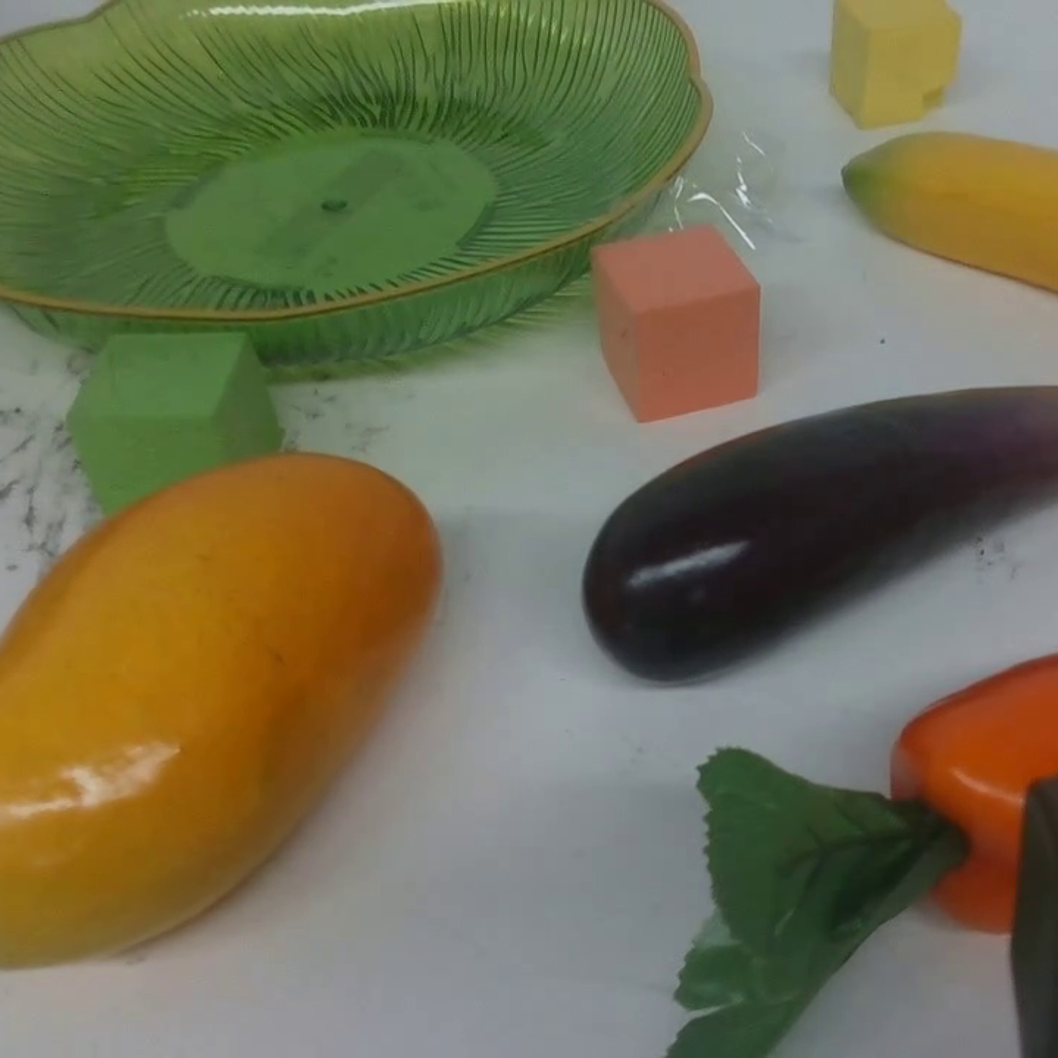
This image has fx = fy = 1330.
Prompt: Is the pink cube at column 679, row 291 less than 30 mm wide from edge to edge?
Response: no

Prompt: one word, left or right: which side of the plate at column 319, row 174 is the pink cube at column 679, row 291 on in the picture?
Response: right

